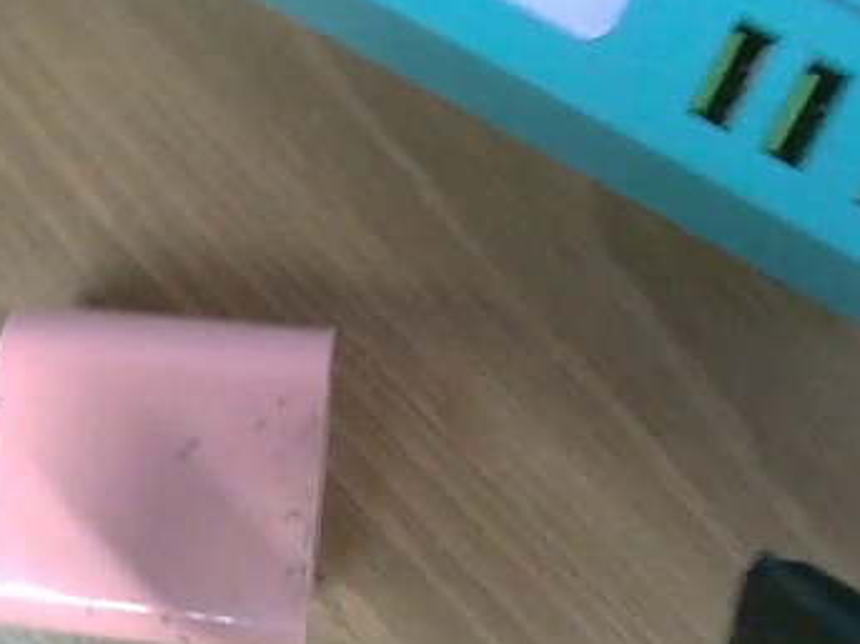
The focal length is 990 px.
1. If the picture stays fixed, which way must the frame move to put the pink plug in the centre, right or left?
Options: left | right
left
2. Is the pink plug neither right of the centre nor in the exact middle of the photo?
Options: yes | no
yes
